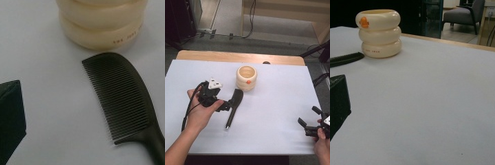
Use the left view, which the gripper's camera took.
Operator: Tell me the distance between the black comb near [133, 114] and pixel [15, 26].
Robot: 0.189 meters.
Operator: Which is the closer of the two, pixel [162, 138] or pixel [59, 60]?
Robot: Pixel [162, 138].
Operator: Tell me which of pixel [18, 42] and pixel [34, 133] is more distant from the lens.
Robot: Pixel [18, 42].
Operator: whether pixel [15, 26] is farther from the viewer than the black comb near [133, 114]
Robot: Yes.
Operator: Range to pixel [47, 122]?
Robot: 0.223 meters.
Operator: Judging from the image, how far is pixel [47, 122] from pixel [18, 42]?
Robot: 0.115 meters.
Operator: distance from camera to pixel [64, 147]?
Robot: 0.209 meters.
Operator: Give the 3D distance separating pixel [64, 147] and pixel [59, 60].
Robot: 0.102 meters.
